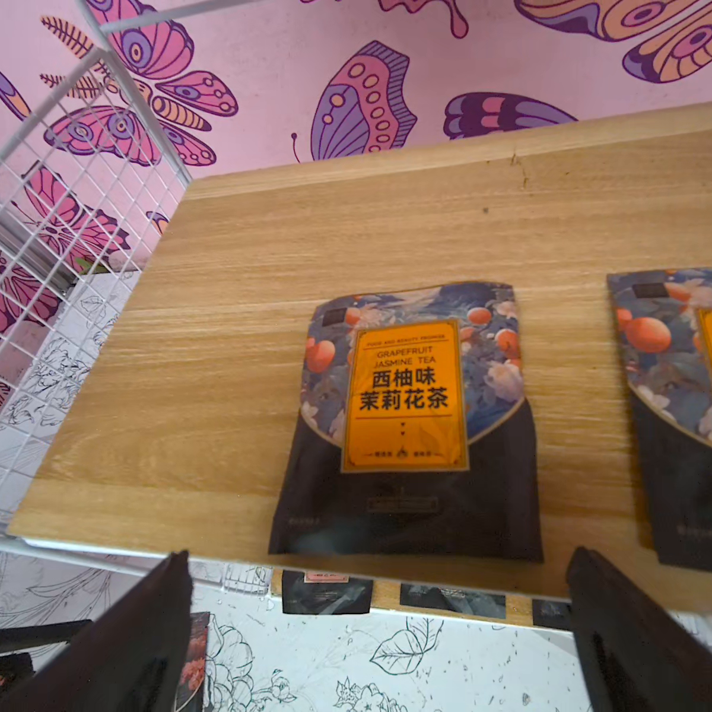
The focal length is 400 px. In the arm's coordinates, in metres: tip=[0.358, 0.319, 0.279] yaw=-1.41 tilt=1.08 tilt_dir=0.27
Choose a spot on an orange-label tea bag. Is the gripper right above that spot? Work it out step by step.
Orange-label tea bag: pixel (407, 396)
Going straight down, the gripper lands at: (391, 584)
Error right in the picture ≈ 0.006 m
Error up in the picture ≈ 0.051 m
Picture right, in the arm's axes = (cos(yaw), sin(yaw)) = (cos(-1.41), sin(-1.41)) = (0.160, -0.987)
Picture up, in the arm's axes = (-sin(yaw), cos(yaw)) = (0.987, 0.160)
Move = error right × picture right + error up × picture up = 0.006 × (0.160, -0.987) + 0.051 × (0.987, 0.160) = (0.051, 0.002) m
New position = tip + move = (0.358, 0.319) + (0.051, 0.002) = (0.409, 0.321) m
Distance to move = √(0.051² + 0.002²) = 0.051 m
Lined up (within 0.02 m)? 0.051 ≥ 0.02, so no
